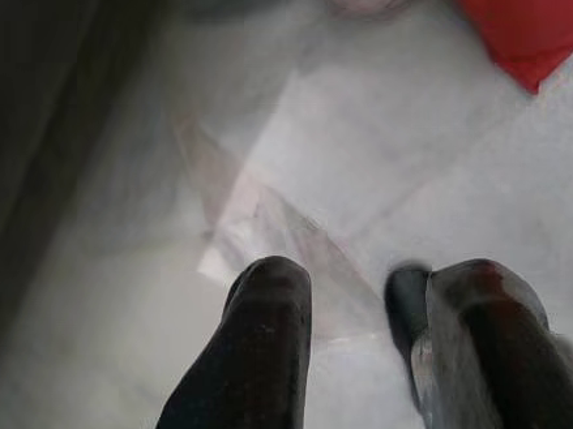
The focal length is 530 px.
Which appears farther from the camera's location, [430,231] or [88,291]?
[88,291]

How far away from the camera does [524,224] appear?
608 mm

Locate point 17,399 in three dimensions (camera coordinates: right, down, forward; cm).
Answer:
(-41.3, 28.7, 83.2)

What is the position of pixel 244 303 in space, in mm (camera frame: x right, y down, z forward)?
(-6, 13, 80)

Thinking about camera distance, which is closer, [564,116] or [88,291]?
[564,116]

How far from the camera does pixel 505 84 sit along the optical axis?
24.04 inches

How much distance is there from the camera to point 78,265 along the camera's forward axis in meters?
0.740

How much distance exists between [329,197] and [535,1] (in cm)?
29.8

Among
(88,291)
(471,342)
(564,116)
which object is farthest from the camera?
(88,291)

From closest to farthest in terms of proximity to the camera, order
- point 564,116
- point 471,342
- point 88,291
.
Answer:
point 471,342
point 564,116
point 88,291

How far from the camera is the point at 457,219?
619mm

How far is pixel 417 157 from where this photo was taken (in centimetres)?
62.6

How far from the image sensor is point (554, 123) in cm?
60.4

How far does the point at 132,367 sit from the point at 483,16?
61.2 cm

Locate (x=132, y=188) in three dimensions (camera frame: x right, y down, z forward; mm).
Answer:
(-193, -32, 691)

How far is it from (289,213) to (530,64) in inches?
12.79

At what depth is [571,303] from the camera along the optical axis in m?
0.601

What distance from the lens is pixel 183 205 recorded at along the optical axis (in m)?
0.676

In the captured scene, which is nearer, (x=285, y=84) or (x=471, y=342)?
(x=471, y=342)

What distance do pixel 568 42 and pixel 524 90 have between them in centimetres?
6.7

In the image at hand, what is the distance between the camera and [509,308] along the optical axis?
0.236 feet

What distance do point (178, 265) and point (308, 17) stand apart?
1.127 ft

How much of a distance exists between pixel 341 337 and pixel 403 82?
0.315 metres
